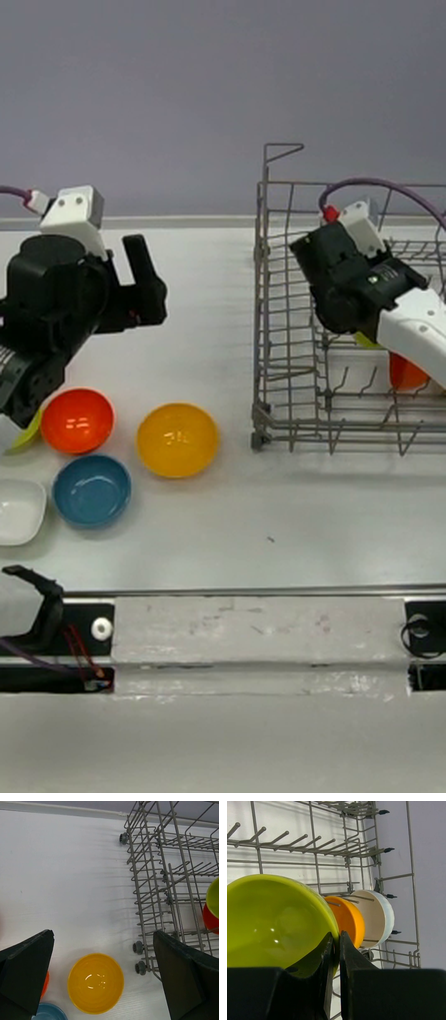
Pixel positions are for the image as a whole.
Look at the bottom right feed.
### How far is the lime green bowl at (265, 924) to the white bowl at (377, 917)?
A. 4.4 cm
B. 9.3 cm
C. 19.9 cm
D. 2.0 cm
C.

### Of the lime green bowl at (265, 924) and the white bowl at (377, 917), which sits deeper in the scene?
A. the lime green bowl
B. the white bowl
B.

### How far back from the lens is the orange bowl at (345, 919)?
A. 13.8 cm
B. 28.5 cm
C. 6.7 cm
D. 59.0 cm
B.

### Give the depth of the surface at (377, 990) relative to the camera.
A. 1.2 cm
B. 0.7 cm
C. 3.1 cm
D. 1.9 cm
C.

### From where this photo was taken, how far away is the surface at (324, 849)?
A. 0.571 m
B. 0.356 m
B.

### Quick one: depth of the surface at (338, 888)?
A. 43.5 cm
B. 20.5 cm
A.

